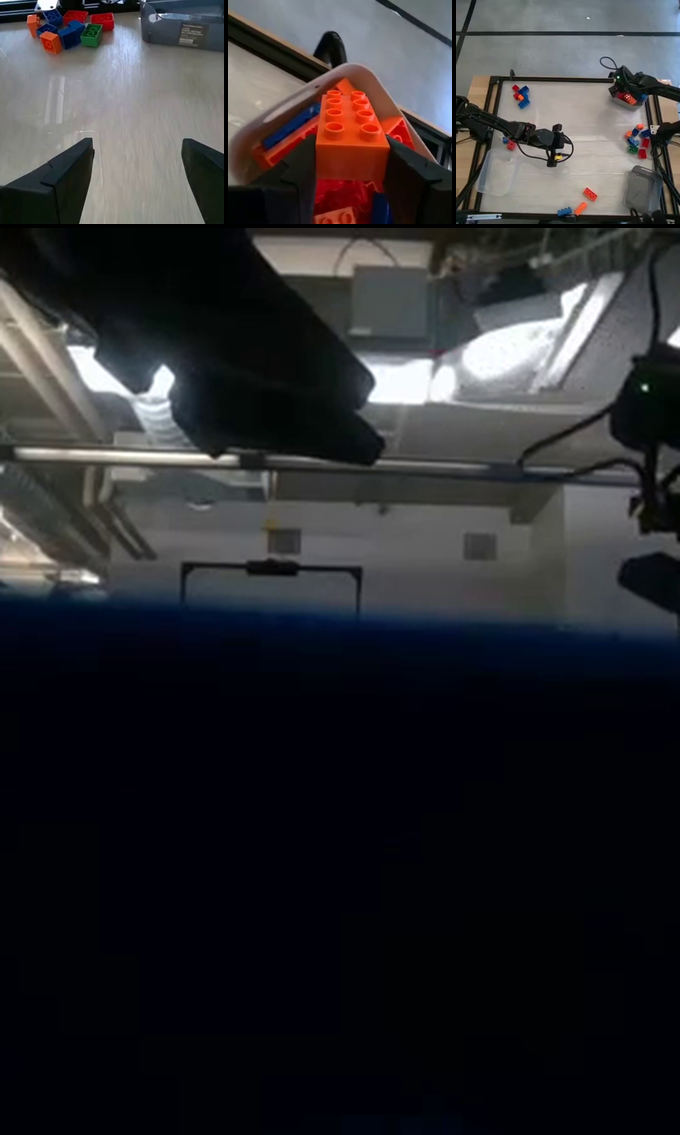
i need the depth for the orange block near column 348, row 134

98 millimetres

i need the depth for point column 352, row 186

164 millimetres

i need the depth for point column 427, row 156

182 millimetres

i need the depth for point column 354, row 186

164 millimetres

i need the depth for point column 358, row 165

93 millimetres

